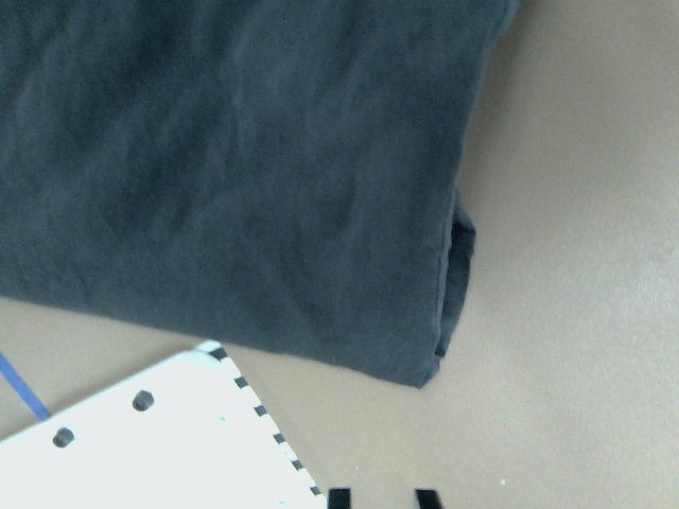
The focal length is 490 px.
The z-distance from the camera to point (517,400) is 24 centimeters.
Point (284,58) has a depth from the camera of 20 centimeters.
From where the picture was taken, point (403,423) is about 25 centimeters away.
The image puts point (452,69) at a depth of 18 centimeters.
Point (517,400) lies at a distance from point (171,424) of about 18 centimeters.
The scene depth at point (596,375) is 23 centimeters.
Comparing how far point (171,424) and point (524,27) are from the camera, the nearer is point (524,27).
